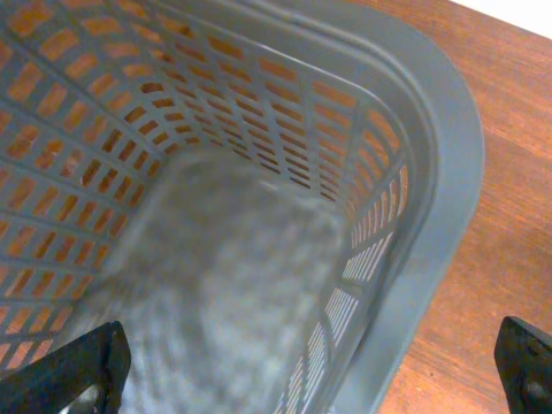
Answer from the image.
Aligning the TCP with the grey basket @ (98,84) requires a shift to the left.
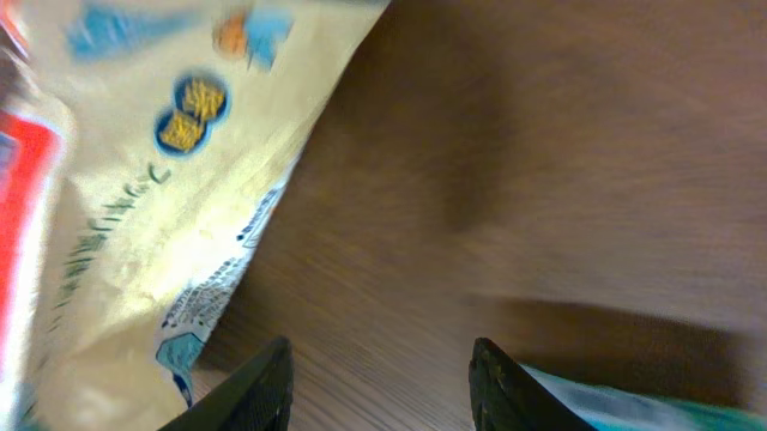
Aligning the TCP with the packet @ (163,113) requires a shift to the left.
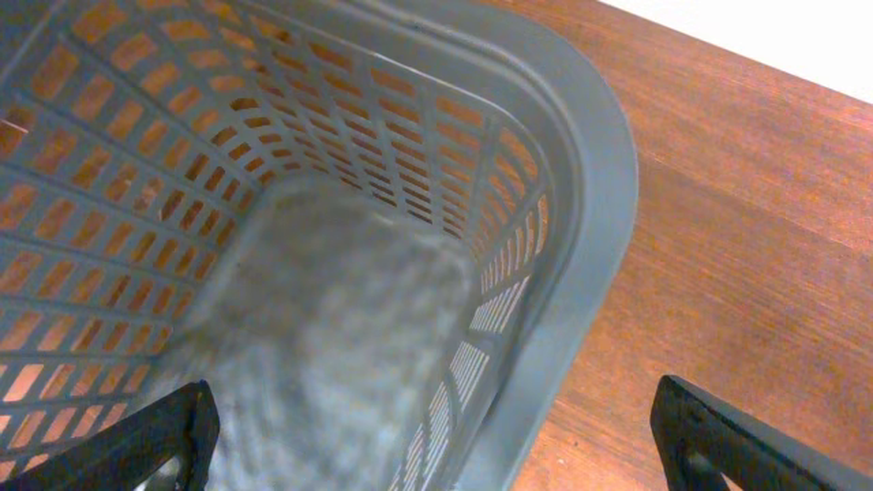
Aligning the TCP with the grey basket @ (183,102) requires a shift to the left.
